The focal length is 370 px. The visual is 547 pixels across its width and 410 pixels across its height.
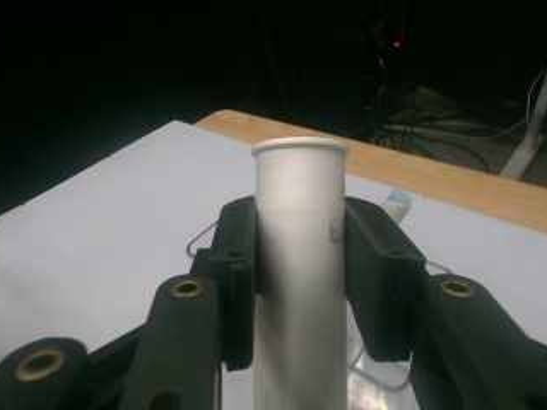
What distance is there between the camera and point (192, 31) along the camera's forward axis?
3.773ft

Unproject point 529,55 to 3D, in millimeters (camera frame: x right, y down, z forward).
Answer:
(945, -554, 1405)

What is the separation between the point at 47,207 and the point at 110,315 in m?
0.213

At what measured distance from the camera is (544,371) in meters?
0.049

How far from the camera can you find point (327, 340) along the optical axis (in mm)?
79

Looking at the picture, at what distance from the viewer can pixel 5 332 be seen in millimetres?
299

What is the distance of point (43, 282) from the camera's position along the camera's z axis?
0.341 m

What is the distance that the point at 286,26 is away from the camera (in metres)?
1.389

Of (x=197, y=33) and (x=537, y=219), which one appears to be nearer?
(x=537, y=219)

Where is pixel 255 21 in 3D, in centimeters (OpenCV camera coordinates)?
(-6.7, -67.5, 135.8)

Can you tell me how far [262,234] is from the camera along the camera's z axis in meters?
0.083

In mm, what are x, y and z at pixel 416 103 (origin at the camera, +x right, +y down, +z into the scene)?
(768, -549, 2032)

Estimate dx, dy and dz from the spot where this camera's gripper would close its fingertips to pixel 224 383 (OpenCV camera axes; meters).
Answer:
(-0.037, 0.114, 0.135)

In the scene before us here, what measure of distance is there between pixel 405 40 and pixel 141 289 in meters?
1.921

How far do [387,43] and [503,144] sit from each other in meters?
0.712

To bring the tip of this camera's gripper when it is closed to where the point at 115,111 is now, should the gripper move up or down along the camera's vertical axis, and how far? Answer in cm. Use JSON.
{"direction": "up", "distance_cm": 24.3}

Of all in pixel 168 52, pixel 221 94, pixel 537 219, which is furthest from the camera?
pixel 221 94

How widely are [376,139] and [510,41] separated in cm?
62.1

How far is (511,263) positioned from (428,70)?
1.751 m

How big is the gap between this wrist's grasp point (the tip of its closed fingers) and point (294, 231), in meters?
0.033

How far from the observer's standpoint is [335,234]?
8.2 cm

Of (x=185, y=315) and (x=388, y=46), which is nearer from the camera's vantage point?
(x=185, y=315)

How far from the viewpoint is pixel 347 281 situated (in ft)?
0.280

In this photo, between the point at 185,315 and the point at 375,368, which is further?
the point at 375,368

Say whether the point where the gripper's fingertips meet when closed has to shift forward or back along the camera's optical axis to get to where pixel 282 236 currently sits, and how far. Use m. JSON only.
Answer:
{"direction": "back", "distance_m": 0.032}

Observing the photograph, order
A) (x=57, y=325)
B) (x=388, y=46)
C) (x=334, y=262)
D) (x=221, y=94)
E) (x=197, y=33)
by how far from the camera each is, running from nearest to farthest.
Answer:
(x=334, y=262), (x=57, y=325), (x=197, y=33), (x=221, y=94), (x=388, y=46)

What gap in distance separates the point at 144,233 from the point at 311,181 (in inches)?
13.17
